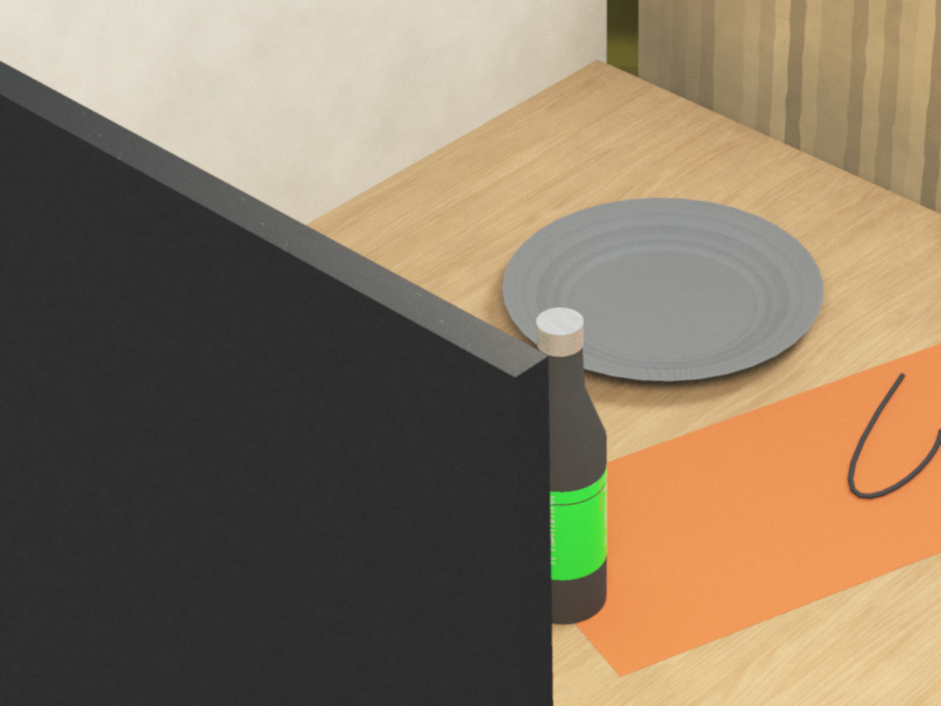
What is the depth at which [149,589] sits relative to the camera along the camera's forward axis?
1.478m

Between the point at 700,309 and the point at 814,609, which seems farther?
the point at 700,309

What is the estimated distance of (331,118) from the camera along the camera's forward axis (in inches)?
90.44

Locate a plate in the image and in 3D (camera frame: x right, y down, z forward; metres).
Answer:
(668, 286), at (0.156, -0.052, 2.234)

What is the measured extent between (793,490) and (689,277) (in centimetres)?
27.2

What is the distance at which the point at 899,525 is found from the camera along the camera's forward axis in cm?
199.5

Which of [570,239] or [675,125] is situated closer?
[570,239]

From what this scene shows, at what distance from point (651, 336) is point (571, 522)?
34.4cm

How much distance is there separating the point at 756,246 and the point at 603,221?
126 mm

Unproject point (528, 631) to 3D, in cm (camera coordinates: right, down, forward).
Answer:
(2.6, 12.3, 125.0)

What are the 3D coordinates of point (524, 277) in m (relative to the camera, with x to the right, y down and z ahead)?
(0.042, -0.059, 2.226)

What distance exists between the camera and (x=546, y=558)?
1237 mm

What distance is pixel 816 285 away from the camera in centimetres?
219.9

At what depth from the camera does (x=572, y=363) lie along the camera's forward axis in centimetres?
181.3

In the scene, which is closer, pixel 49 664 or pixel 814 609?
pixel 49 664

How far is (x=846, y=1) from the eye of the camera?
2392mm

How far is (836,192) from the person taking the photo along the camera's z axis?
2.344 m

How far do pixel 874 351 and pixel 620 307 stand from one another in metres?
0.201
